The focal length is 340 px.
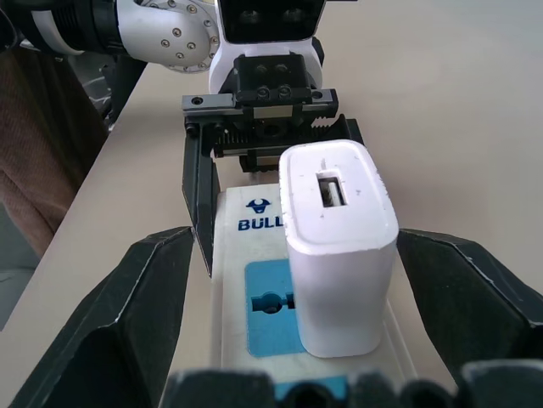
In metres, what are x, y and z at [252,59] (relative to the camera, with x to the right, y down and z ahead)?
(-0.008, -0.073, 0.171)

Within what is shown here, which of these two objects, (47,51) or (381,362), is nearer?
(381,362)

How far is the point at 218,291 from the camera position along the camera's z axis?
0.364 feet

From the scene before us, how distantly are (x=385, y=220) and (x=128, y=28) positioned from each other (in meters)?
0.232

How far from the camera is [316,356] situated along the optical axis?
0.290 feet

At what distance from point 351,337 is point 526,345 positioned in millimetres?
39

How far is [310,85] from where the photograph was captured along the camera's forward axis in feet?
0.542

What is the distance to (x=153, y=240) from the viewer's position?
3.15 inches

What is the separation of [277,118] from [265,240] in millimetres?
74

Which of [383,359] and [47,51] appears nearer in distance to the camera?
[383,359]

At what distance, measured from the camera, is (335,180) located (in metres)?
0.097

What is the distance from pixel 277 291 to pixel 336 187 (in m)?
0.038

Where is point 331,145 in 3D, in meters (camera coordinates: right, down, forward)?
(0.020, -0.018, 0.104)

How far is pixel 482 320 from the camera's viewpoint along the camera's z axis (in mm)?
66

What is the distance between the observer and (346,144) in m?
0.104

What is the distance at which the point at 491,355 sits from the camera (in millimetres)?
64

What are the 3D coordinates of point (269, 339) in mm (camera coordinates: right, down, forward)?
(1, 40, 98)

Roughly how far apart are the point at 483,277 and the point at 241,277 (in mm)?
71

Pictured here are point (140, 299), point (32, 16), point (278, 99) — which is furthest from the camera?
point (32, 16)

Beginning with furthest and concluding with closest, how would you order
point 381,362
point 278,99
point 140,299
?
point 278,99
point 381,362
point 140,299

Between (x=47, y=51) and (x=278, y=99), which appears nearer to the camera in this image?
(x=278, y=99)

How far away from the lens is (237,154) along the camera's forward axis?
18.4cm
